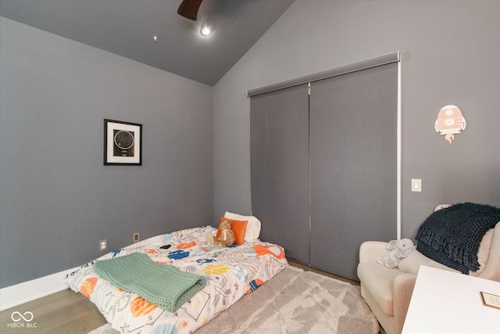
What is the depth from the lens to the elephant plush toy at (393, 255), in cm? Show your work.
Edges: (382, 265), (409, 238)
Physical span parallel to the image plane ≈ 31.7 cm
Apparent span = √((409 − 382)² + (265 − 238)²) = 38 px
Focal length ≈ 230 px
Distance from the camera = focal length × physical span / apparent span = 230 × 31.7 / 38 = 191.9 cm
